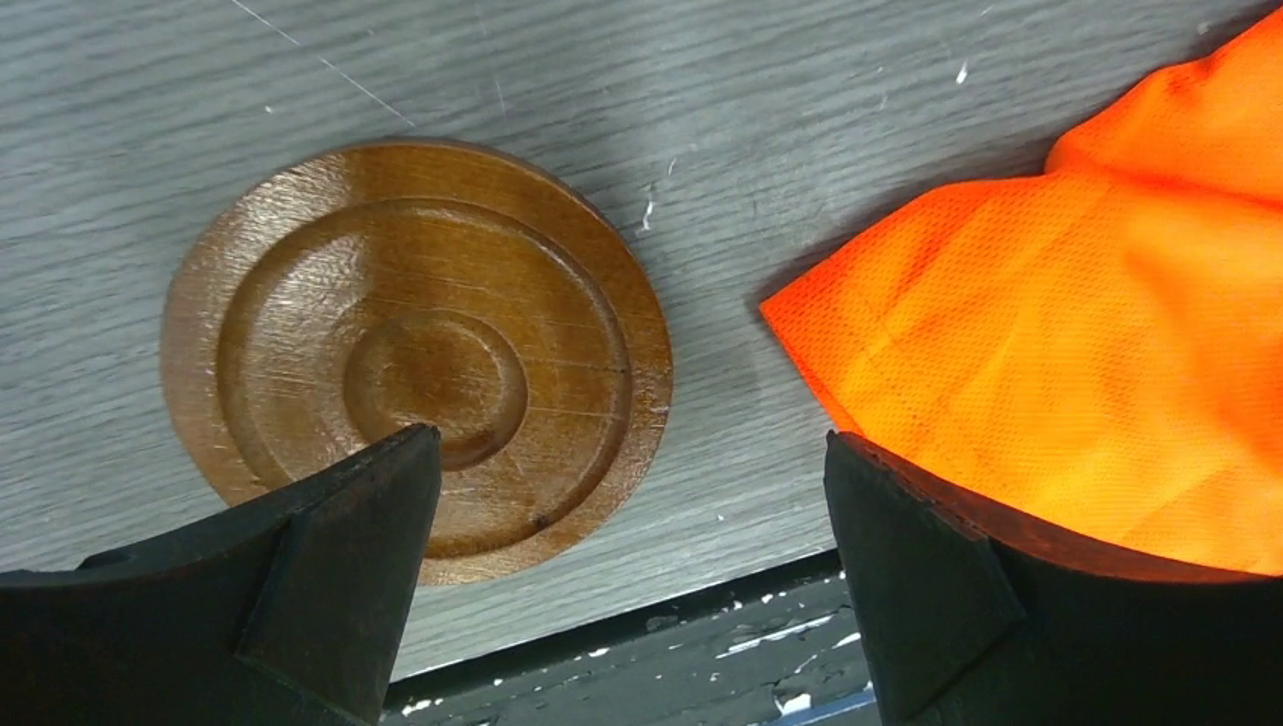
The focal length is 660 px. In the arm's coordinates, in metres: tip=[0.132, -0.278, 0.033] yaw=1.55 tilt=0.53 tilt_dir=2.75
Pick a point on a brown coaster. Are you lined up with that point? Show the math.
Brown coaster: at (412, 288)
Where the gripper would land: (621, 424)
Offset right in the picture ≈ -0.045 m
Offset up in the picture ≈ 0.036 m
Picture right, in the arm's axes = (cos(yaw), sin(yaw)) = (cos(1.55), sin(1.55)) = (0.021, 1.000)
Picture up, in the arm's axes = (-sin(yaw), cos(yaw)) = (-1.000, 0.021)
Move = offset right × picture right + offset up × picture up = -0.045 × (0.021, 1.000) + 0.036 × (-1.000, 0.021) = (-0.037, -0.044) m
New position = tip + move = (0.132, -0.278) + (-0.037, -0.044) = (0.095, -0.322) m
Length of the move = √((-0.037)² + (-0.044)²) = 0.057 m
Lined up (within 0.02 m)? 0.057 ≥ 0.02, so no
